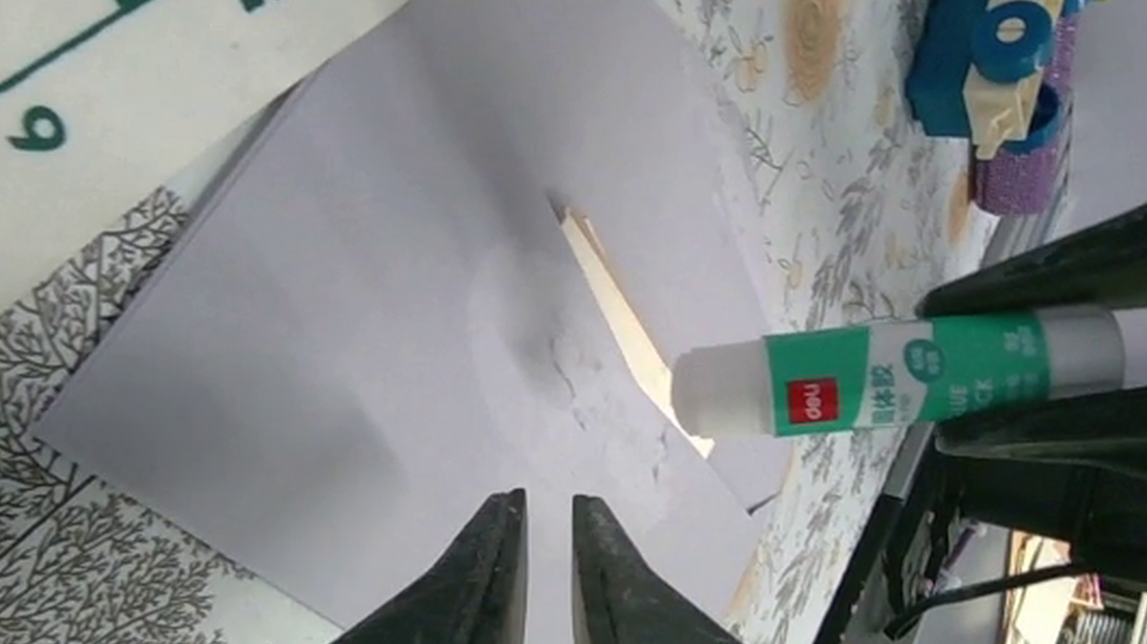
Question: The green glue stick at (882, 374): how long?
Answer: 3 in

